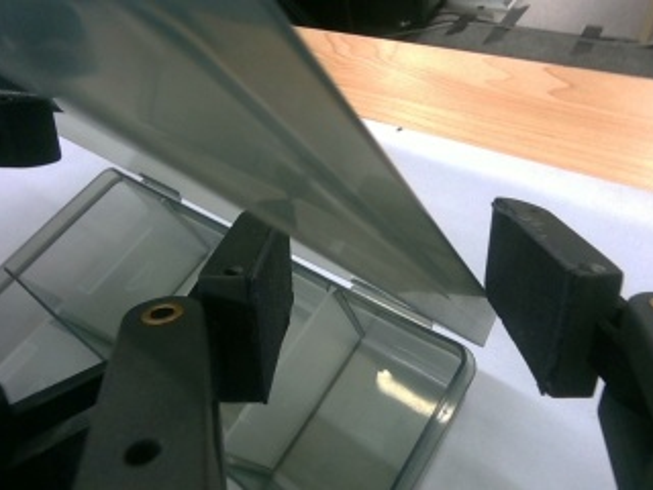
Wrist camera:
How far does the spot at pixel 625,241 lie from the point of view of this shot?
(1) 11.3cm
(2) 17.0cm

2

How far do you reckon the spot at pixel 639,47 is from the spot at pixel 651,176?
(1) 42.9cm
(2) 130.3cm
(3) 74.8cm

2

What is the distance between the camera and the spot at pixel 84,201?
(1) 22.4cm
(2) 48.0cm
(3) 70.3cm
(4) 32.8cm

1

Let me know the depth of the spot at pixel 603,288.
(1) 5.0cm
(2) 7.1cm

2

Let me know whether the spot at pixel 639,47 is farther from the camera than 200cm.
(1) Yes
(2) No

2

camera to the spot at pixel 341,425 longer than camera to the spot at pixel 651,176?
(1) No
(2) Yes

1

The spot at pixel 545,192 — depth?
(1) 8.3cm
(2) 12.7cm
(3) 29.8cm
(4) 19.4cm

4

